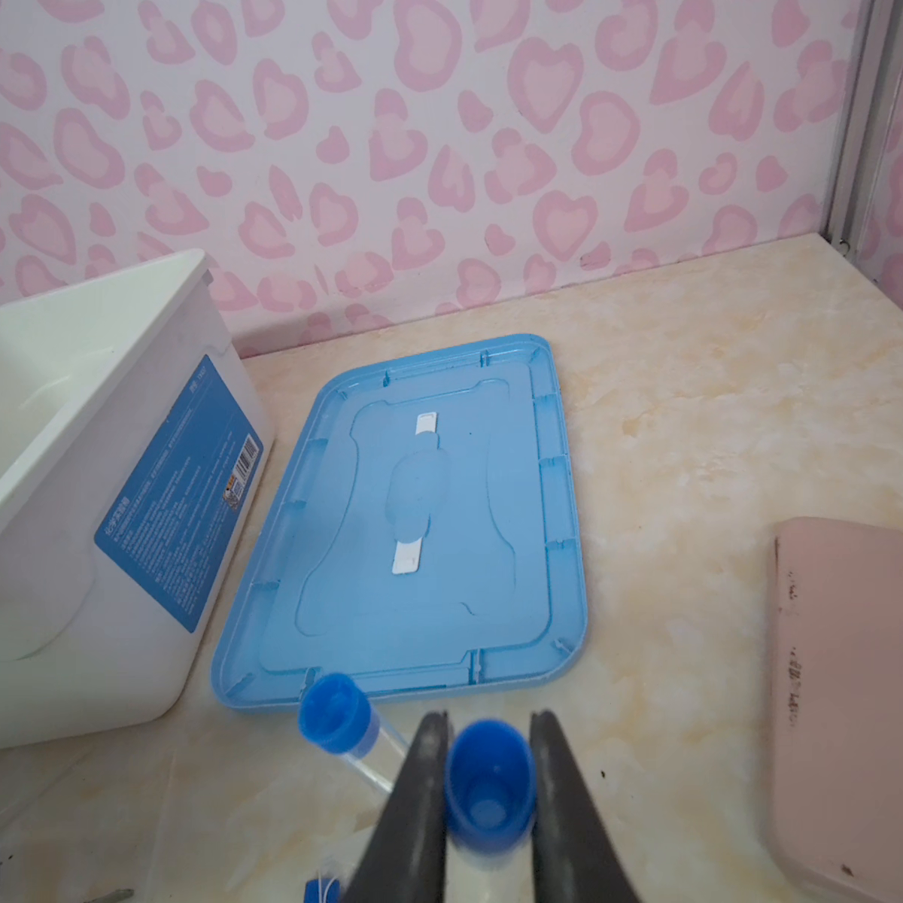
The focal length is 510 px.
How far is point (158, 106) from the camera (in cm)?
52.6
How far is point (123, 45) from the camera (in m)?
0.495
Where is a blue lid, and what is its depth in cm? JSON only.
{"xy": [411, 585], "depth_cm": 34.5}
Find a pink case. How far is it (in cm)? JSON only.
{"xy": [874, 795], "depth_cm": 19.5}
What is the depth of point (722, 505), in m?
0.337
